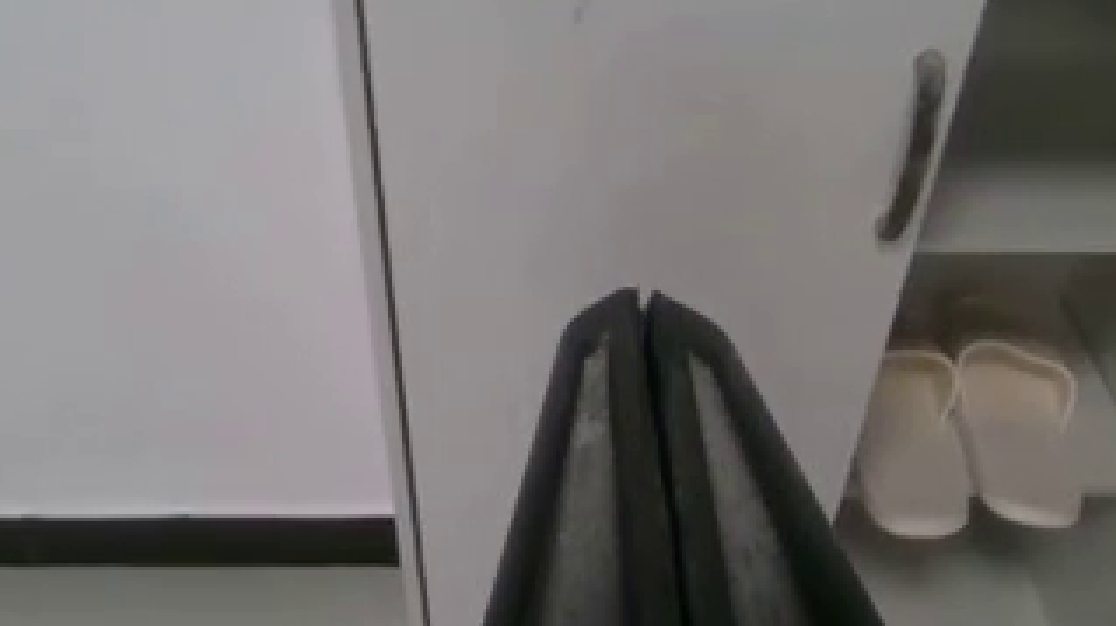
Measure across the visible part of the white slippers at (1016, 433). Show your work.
Actual size ≈ 7.0 cm
Endpoints: (963, 433), (1072, 433)
Size in the image = 1072 - 963 = 109 px
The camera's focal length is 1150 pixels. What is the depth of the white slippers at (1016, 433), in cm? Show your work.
Depth = focal length · actual size / size in the image = 1150 · 7.0 / 109 = 73.9 cm
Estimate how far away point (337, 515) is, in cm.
101.2
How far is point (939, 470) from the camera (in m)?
0.709
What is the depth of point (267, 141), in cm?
74.5
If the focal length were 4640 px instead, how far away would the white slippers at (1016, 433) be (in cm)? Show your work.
Depth = focal length · actual size / size in the image = 4640 · 7.0 / 109 = 298.0 cm
